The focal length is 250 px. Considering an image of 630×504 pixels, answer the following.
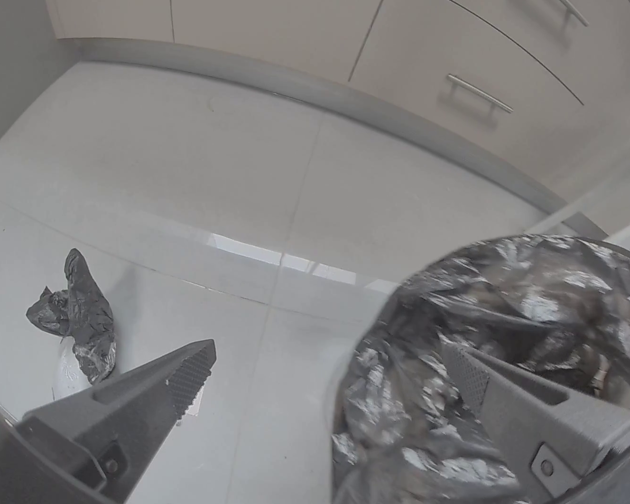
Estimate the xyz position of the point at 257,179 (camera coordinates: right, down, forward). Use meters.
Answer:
(-0.103, -0.126, 0.416)

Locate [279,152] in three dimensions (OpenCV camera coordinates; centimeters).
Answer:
(-7.1, -19.2, 44.8)

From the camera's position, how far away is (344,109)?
1.695ft

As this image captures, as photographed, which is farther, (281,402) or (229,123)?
(229,123)

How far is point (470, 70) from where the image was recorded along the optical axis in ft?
1.03

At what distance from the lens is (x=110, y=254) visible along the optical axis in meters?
0.31

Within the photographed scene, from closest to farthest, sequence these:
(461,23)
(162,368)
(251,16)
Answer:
(162,368)
(461,23)
(251,16)

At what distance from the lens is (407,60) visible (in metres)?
0.34

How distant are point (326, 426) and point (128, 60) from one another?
90.8cm

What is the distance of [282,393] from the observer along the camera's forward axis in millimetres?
311

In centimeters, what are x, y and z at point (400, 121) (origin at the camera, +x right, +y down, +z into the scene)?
(19.8, -30.2, 50.2)

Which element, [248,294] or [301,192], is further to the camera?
[301,192]

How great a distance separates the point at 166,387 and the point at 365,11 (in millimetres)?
483

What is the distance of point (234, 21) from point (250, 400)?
60.7cm

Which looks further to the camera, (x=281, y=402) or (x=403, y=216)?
(x=403, y=216)

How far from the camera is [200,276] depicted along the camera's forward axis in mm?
338

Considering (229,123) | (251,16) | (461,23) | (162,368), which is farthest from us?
(229,123)

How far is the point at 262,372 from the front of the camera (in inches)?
12.36

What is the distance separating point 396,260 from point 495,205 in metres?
0.40

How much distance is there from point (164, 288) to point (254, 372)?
0.17m

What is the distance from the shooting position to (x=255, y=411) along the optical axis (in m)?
0.29

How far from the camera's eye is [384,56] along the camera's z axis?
33.7 centimetres

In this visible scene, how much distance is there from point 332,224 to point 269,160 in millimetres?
172
